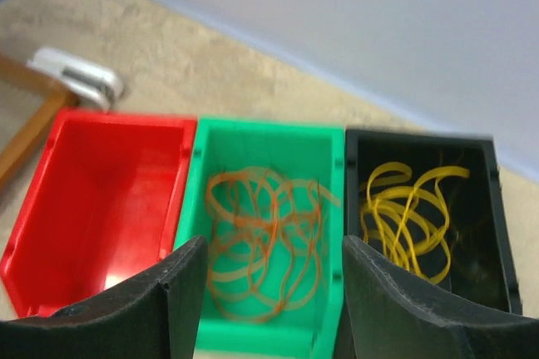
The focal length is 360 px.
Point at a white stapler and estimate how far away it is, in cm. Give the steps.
Location: (93, 81)
Edge pixels: (34, 53), (119, 96)
Size in pixels = √((119 - 34)² + (96 - 53)²) = 95 px
Real size ≈ 10.5 cm
Distance from the camera = focal length · real size / size in pixels = 360 · 10.5 / 95 = 39.8 cm
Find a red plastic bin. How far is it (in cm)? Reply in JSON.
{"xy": [93, 233], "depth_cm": 34.0}
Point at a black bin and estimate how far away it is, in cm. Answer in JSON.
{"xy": [480, 280], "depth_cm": 27.9}
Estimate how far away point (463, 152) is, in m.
0.293
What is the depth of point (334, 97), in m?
0.405
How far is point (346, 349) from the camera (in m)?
0.264
